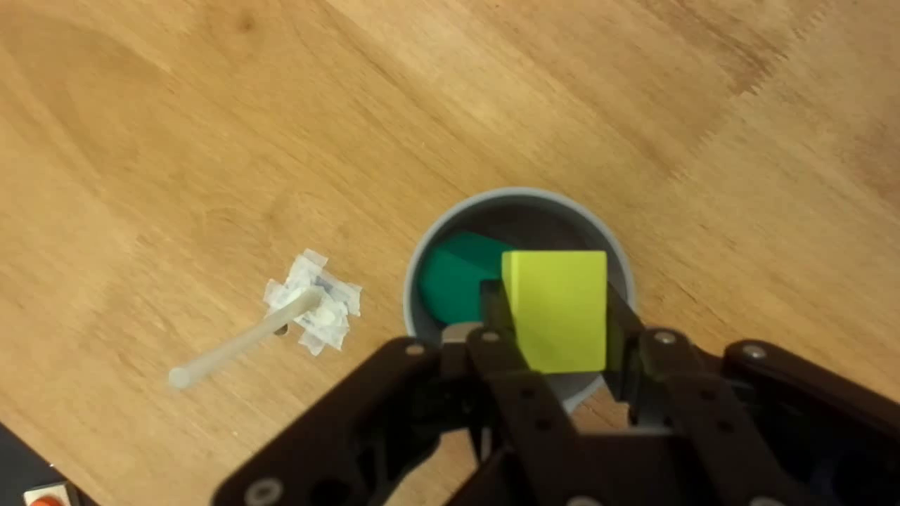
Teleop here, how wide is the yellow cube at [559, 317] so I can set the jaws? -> The yellow cube at [559, 317]: about 2.8 cm.
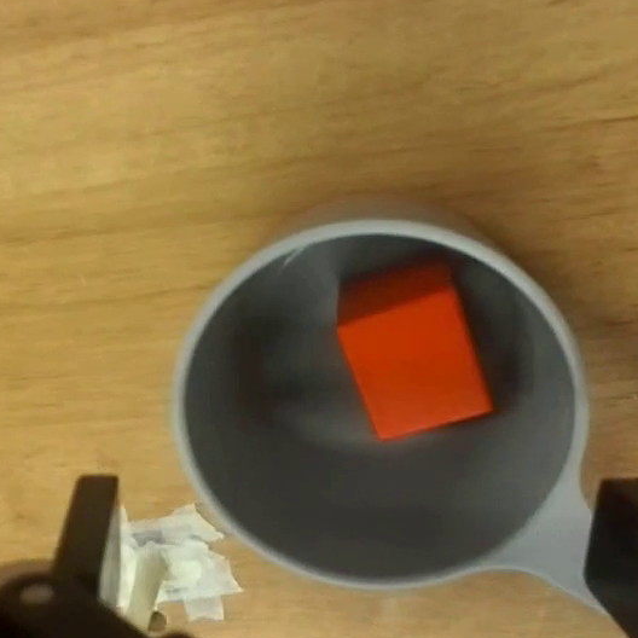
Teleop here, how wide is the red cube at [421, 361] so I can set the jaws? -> The red cube at [421, 361]: about 2.8 cm.
